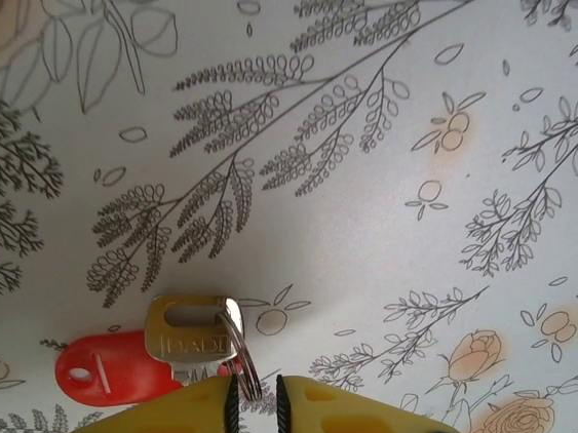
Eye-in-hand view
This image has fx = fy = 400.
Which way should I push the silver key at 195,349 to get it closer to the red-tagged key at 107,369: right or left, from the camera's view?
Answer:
left
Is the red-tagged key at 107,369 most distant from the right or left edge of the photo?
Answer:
right
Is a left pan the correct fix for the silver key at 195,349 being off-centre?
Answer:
yes
